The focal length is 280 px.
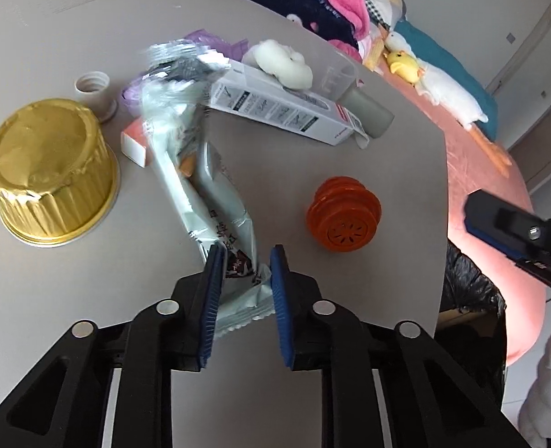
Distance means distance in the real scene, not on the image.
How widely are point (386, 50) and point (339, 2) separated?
3.615ft

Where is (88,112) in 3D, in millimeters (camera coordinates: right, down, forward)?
(-94, -55, 108)

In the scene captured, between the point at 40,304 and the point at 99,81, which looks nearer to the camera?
the point at 40,304

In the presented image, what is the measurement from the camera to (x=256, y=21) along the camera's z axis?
0.972 feet

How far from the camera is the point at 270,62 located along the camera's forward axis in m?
0.151

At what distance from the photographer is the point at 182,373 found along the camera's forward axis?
0.366ft

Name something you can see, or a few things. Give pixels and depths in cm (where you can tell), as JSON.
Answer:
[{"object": "gold foil cup", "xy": [51, 167], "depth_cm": 8.9}, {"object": "grey table", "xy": [21, 312]}, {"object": "long white box", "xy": [283, 109], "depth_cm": 17.6}, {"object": "small white cap", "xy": [94, 84], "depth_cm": 13.2}, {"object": "pale green snack wrapper", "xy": [193, 158], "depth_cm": 10.1}]

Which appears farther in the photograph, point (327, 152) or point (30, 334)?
point (327, 152)

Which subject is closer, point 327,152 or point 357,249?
point 357,249

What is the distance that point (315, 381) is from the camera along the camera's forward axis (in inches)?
5.29

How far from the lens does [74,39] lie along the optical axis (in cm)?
16.6

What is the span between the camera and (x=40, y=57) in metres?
0.143

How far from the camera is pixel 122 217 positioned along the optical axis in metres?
0.130

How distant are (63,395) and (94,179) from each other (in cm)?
10.0

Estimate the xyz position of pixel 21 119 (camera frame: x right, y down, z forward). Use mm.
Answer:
(-127, -49, 88)

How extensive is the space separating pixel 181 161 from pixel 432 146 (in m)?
0.339

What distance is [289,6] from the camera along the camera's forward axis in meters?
0.413
